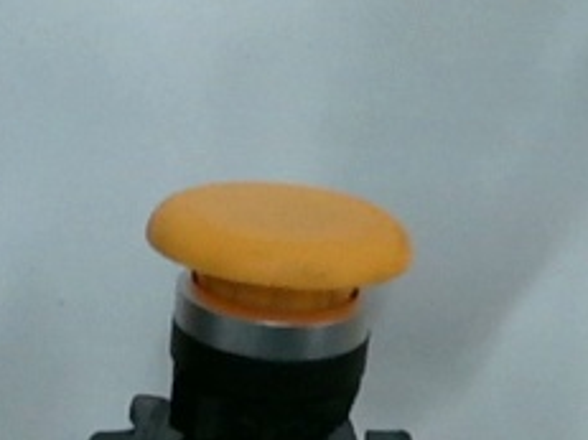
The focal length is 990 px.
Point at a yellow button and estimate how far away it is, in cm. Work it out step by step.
Location: (283, 247)
Edges: (156, 249), (408, 249)
Apparent span = 408 − 156 = 252 px
Real span ≈ 3.7 cm
Distance from the camera = focal length × real span / apparent span = 990 × 3.7 / 252 = 14.5 cm
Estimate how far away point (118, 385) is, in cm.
23.0
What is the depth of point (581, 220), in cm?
21.6
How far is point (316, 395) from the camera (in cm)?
13.8
